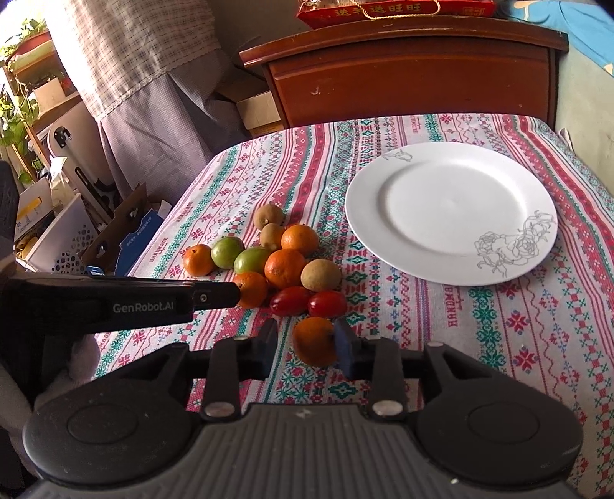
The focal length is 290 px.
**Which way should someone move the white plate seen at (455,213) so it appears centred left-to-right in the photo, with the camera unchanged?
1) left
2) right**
1) left

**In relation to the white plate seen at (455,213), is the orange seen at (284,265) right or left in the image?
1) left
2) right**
1) left

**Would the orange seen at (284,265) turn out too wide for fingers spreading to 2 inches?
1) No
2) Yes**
1) No

